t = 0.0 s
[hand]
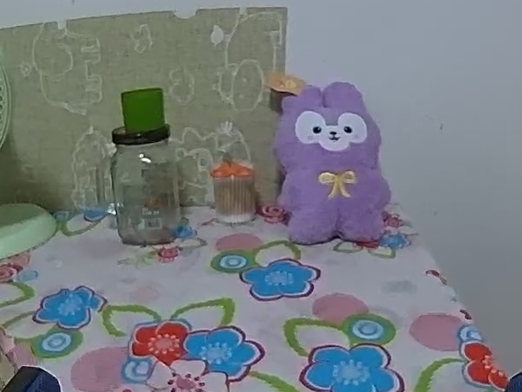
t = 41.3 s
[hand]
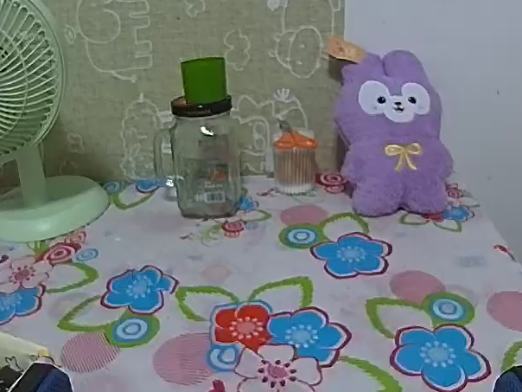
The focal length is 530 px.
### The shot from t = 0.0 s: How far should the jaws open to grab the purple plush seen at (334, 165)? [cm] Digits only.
12

